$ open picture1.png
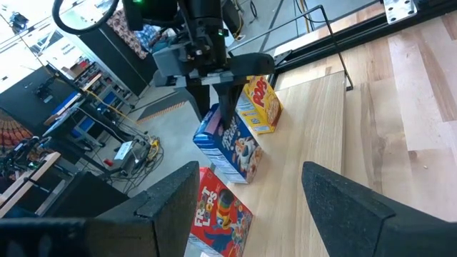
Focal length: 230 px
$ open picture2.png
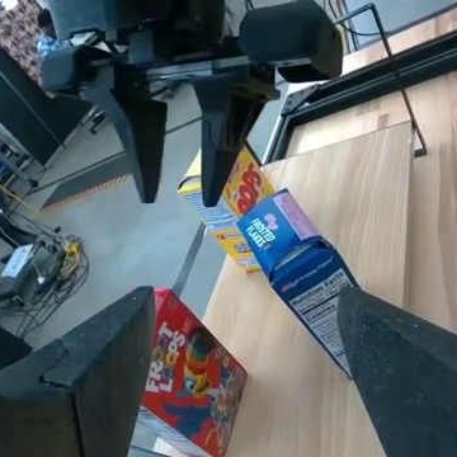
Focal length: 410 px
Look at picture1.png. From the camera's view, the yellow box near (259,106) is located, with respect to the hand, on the right.
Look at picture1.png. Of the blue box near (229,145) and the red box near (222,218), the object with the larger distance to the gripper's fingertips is the blue box.
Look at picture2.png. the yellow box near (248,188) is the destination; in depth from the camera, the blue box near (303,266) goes farther
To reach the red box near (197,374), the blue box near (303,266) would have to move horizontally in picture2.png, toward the left.
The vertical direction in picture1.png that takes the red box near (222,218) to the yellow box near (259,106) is up.
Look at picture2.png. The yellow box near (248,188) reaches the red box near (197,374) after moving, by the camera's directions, 4cm left, 14cm down and 10cm back.
